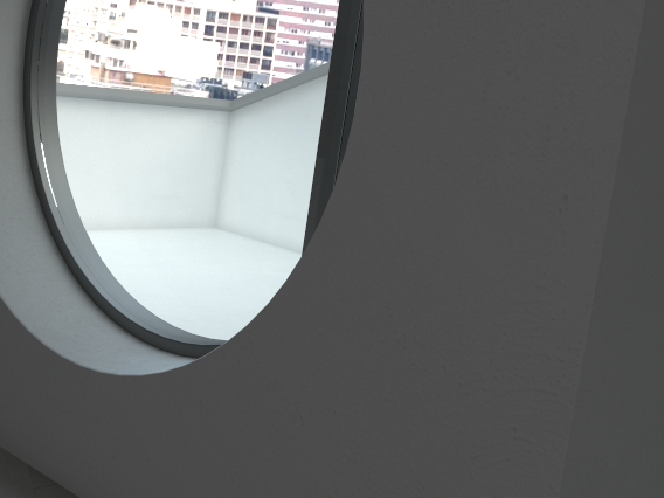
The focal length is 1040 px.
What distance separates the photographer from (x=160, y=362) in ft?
8.18

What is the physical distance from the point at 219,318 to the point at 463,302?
1886 centimetres

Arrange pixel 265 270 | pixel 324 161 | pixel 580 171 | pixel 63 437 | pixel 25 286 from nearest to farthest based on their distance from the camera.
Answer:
pixel 580 171, pixel 63 437, pixel 25 286, pixel 324 161, pixel 265 270

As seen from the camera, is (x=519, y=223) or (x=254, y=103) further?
(x=254, y=103)

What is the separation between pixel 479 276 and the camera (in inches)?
69.0

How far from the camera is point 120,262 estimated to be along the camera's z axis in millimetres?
20616

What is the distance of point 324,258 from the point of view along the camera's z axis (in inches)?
77.1

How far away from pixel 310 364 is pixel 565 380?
20.3 inches

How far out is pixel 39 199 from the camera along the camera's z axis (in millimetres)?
2959

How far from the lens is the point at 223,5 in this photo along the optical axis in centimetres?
3094

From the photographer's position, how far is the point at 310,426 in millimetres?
1995

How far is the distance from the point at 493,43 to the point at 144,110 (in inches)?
796

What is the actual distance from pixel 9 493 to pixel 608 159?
5.18ft

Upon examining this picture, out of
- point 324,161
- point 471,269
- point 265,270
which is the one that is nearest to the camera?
point 471,269

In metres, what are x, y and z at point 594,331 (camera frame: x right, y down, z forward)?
(0.40, 0.13, 1.66)

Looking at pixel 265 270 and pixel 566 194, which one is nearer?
pixel 566 194

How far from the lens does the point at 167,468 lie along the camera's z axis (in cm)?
225

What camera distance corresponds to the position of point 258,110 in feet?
72.8

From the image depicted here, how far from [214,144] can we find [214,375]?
798 inches

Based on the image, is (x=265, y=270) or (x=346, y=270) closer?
(x=346, y=270)

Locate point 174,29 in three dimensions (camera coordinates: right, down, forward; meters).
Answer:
(-4.73, -6.60, 30.61)

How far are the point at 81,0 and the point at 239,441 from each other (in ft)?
95.7

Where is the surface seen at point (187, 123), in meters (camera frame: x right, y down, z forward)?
(-3.07, -2.67, 21.81)
